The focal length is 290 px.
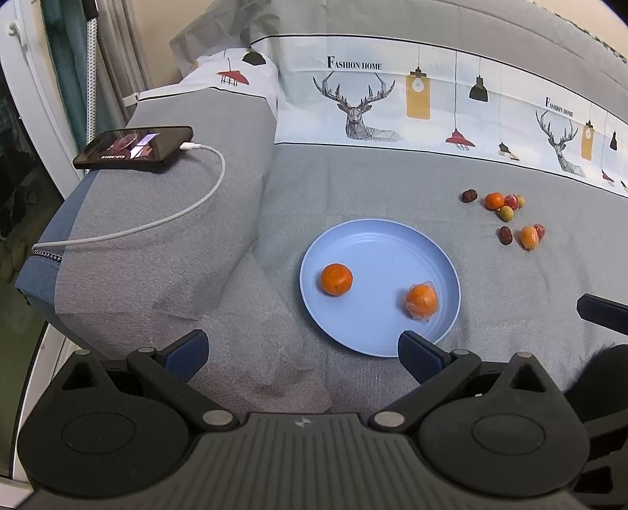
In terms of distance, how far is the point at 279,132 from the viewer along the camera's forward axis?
0.587m

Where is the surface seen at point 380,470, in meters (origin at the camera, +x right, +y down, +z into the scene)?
(0.014, 0.039, 0.043)

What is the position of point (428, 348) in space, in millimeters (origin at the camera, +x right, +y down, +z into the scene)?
(50, 36, 108)

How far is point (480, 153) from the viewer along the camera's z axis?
561mm

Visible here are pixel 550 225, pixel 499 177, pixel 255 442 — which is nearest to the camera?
pixel 255 442

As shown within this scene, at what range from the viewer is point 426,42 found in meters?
0.497

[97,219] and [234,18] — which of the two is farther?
[234,18]

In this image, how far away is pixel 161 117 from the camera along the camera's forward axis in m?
0.352

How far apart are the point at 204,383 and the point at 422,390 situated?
18.3 cm

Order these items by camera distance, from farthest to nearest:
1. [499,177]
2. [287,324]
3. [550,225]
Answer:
[499,177] > [550,225] > [287,324]

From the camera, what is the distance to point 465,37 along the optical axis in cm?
46.5

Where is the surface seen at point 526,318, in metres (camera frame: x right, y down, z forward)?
(0.305, 0.078, 0.313)

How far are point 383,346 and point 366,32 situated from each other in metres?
0.647

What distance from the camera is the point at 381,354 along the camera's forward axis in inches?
11.24

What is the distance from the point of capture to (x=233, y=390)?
214 millimetres

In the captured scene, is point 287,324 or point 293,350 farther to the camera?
point 287,324

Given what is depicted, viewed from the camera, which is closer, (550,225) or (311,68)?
(550,225)

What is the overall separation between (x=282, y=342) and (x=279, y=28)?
2.112 feet

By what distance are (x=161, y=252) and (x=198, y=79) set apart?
38.7cm

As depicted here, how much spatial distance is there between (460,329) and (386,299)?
10.3 centimetres

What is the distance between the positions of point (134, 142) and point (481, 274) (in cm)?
49.0

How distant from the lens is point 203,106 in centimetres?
37.6

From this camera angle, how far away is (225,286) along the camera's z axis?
0.290 meters
